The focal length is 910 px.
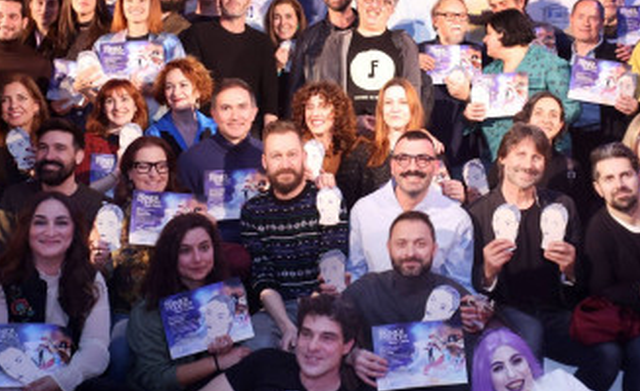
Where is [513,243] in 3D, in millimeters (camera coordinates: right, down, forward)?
(776, 191, 3593)

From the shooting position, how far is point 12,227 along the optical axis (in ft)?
12.9

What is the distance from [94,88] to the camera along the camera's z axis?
4756mm

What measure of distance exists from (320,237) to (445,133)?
5.06ft

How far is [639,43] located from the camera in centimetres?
485

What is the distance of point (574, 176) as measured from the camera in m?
4.34

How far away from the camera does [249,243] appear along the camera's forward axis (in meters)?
3.86

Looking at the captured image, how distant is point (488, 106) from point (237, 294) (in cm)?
171

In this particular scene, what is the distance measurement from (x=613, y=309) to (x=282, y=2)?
277 cm

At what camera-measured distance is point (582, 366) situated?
3.64 metres

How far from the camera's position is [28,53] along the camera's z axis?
16.8 ft

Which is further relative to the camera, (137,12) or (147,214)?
(137,12)

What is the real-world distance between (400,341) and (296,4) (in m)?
2.82

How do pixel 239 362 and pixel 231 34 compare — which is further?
pixel 231 34

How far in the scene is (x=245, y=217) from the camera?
3.88 meters

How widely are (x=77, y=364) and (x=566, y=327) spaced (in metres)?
1.93

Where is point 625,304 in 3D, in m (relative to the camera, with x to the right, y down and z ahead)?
(1.24, 0.44, 3.62)

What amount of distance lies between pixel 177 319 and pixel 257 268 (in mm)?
541

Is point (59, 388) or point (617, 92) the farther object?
point (617, 92)

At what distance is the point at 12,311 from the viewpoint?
3.59 m

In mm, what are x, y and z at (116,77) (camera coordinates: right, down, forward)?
(-1028, -603, 4653)
